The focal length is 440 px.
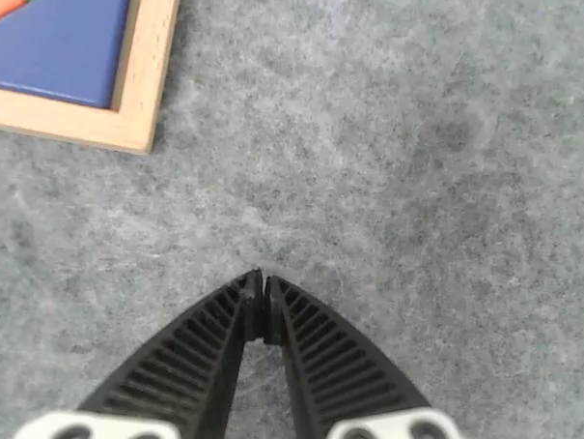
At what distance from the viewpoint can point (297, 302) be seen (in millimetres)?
112

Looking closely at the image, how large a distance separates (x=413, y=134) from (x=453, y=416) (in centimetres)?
9.2

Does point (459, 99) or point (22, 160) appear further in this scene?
point (459, 99)

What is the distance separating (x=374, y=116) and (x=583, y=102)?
7.9 cm

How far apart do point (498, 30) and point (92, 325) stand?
0.163 m

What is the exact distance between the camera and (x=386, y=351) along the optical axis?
0.141m

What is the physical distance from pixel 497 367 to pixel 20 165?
0.528ft

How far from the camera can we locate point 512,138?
152 millimetres

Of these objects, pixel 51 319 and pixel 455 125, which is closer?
pixel 51 319

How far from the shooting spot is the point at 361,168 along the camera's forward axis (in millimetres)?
142

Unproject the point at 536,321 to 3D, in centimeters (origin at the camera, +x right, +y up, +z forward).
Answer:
(8.2, -3.4, 15.0)

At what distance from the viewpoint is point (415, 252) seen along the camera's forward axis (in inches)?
5.68

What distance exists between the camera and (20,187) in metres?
0.126

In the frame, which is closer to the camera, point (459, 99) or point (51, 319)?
point (51, 319)

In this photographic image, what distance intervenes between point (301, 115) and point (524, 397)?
0.118 meters

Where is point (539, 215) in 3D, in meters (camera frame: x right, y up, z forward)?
(0.084, 0.002, 0.152)

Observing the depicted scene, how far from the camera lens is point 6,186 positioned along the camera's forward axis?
125mm

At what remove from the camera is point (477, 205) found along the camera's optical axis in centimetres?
14.8

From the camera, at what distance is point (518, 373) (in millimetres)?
148

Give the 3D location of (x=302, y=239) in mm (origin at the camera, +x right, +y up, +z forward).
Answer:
(3, -6, 138)

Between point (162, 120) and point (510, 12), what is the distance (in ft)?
0.411
